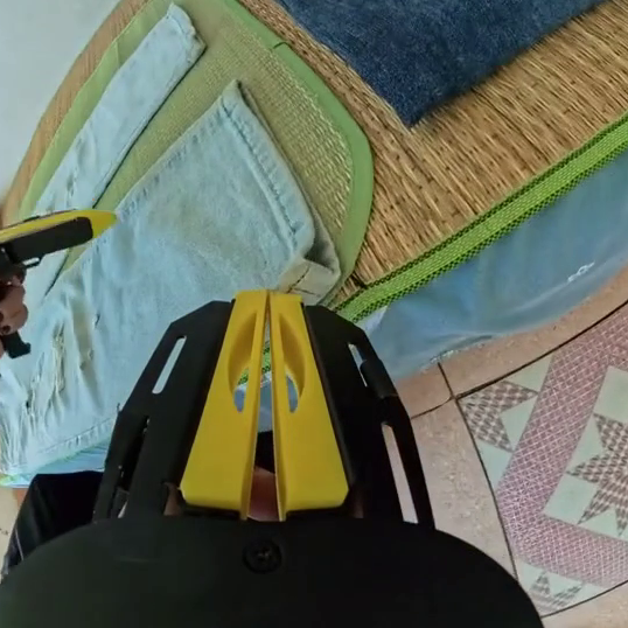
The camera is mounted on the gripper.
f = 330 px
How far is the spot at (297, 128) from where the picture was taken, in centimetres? 20.2 centimetres
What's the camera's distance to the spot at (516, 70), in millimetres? 133 millimetres
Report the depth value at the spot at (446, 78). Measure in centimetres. 13.3 centimetres
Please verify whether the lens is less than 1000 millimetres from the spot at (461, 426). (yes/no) yes
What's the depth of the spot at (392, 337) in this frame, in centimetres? 20.2 centimetres
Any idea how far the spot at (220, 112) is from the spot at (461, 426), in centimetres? 69.0 centimetres
